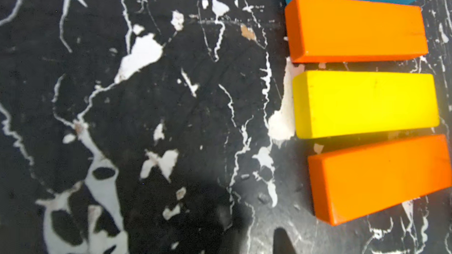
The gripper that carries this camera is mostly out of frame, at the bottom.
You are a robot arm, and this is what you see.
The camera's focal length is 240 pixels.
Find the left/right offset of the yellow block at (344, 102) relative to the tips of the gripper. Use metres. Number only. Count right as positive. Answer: 0.041
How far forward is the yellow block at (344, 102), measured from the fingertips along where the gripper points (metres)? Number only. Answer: 0.042
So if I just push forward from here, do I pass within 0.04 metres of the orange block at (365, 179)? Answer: no
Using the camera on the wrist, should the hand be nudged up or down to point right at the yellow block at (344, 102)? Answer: up
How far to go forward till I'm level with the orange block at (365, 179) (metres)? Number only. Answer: 0.026
